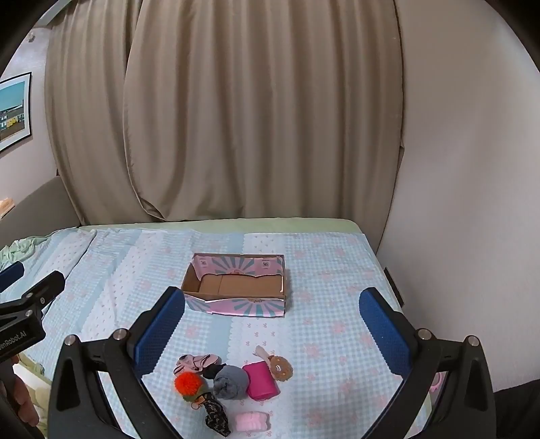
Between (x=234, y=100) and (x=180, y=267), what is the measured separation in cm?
72.3

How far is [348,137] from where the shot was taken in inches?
32.12

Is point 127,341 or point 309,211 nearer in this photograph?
point 127,341

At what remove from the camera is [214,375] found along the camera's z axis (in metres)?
0.390

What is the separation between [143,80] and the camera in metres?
0.589

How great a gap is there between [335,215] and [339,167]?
25.6 centimetres

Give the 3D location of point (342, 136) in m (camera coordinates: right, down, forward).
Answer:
(0.323, -0.421, 0.820)

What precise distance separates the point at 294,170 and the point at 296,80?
15.98 inches

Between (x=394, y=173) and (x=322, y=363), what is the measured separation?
0.803 m

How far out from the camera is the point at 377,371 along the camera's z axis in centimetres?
38.0

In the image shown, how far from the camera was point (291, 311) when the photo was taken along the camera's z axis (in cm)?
57.2

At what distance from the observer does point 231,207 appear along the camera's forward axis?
1026 mm

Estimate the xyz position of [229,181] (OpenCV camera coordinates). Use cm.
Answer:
(-19.4, -23.3, 94.8)

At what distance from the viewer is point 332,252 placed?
770 mm

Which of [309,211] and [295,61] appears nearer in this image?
[295,61]

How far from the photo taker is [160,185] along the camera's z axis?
0.883 m

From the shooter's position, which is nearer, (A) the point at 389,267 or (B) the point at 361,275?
(B) the point at 361,275
